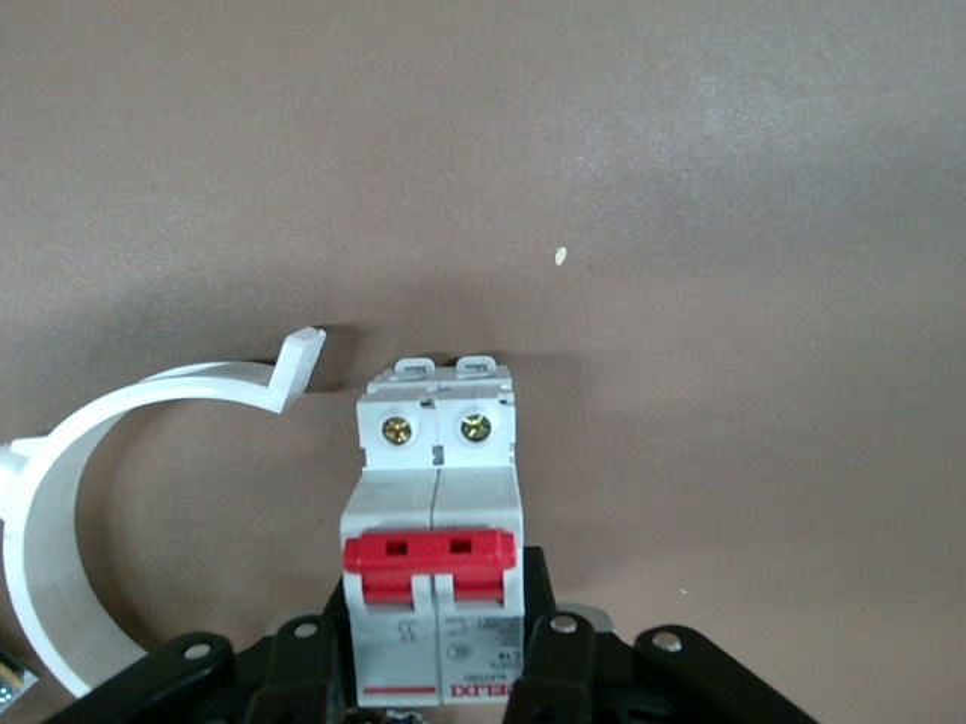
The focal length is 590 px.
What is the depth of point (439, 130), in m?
0.158
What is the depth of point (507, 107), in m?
0.157
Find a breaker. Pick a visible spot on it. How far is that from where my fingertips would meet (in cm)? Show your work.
Where the fingertips would meet: pixel (448, 576), depth ≈ 16.4 cm
Breaker: pixel (430, 531), depth ≈ 11.1 cm
Ahead = object depth − fingertip depth = 11.1 − 16.4 = -5.3 cm
Right of the fingertips ≈ 0.0 cm
Down from the fingertips ≈ -2.8 cm
Total distance = √(ahead² + right² + down²) = √((-5.3)² + 0.0² + (-2.8)²) = 6.0 cm
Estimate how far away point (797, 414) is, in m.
0.175
